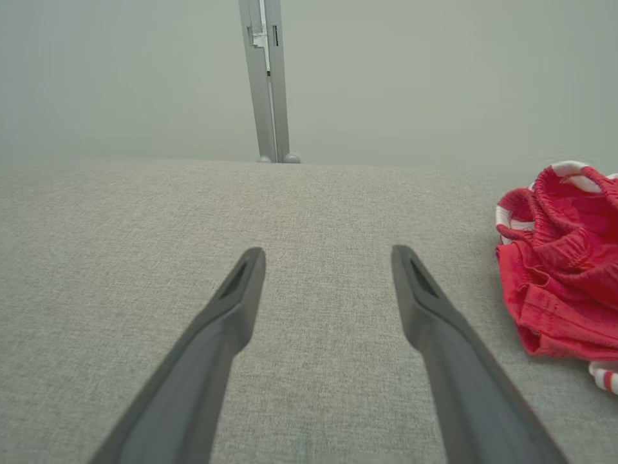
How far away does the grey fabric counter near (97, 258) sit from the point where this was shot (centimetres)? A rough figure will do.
26 centimetres

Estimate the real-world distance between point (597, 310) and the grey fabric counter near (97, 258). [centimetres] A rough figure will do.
35 centimetres

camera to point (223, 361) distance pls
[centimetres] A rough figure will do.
7 centimetres

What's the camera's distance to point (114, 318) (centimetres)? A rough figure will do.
21 centimetres

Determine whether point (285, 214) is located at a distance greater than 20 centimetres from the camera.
Yep

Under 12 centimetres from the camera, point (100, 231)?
Nope

